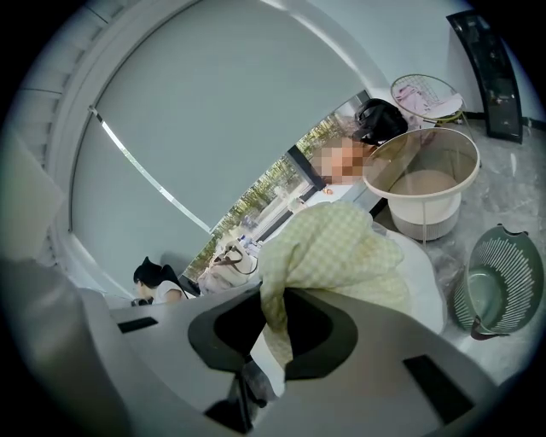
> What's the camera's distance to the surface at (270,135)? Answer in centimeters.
74.2 cm
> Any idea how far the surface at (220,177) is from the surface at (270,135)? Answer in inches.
16.8 in
